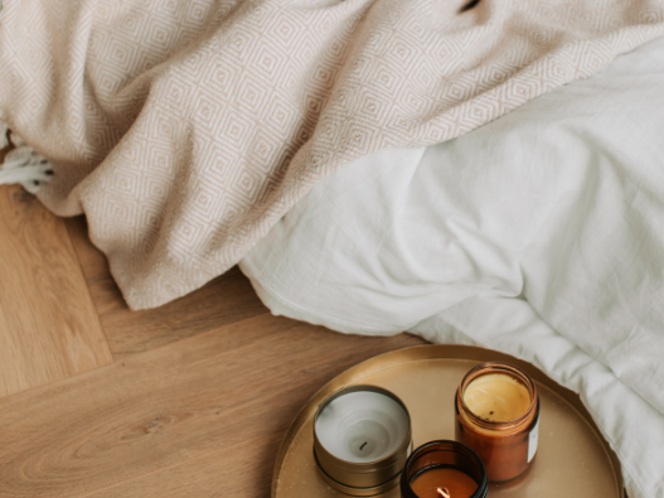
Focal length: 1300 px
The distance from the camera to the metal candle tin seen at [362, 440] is 108.0 centimetres.
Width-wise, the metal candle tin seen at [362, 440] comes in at 8.1 centimetres.
